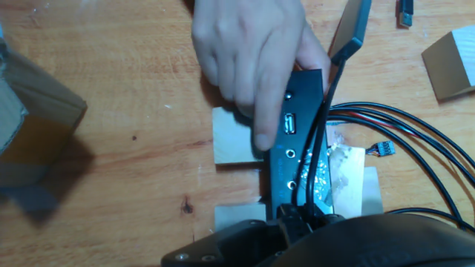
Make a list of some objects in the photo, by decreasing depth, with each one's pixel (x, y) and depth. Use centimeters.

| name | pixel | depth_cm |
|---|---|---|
| black cable | [432, 142] | 30.9 |
| white foam block | [232, 139] | 27.7 |
| small cardboard box | [38, 114] | 27.4 |
| white foam block | [346, 164] | 24.2 |

